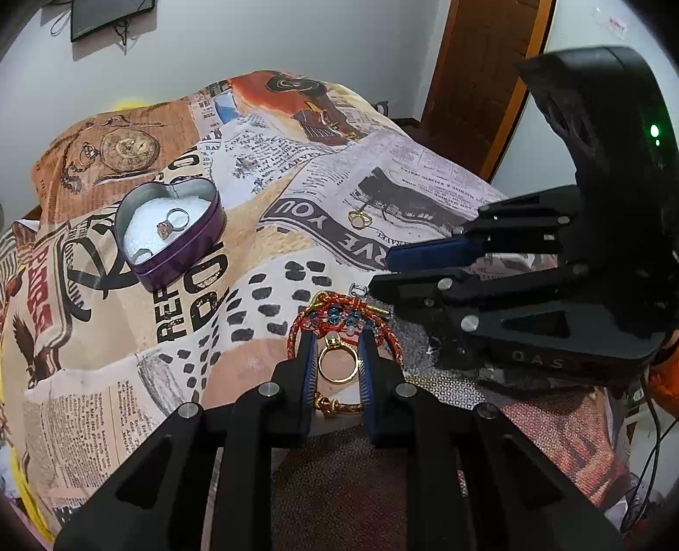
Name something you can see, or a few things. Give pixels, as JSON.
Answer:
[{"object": "red bracelet", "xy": [342, 326]}]

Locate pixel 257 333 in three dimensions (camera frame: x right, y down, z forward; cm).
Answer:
(-4.0, 2.9, 12.5)

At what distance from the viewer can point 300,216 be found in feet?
0.588

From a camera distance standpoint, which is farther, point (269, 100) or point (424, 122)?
point (424, 122)

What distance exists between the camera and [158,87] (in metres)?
0.776

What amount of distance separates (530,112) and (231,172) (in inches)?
47.74

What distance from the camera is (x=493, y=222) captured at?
0.437 feet

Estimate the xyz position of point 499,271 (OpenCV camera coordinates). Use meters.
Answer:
(0.114, -0.003, 0.167)

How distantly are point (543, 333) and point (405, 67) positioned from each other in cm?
214.2

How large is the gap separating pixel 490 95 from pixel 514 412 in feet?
6.467

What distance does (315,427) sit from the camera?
0.097m

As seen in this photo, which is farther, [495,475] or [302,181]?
[302,181]

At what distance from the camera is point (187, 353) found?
0.481 feet

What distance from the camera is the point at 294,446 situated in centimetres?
6.8

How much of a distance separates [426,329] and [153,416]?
166 millimetres

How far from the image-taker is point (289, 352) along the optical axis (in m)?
0.121

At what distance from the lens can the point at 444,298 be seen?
10.6cm

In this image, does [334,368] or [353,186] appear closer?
[334,368]
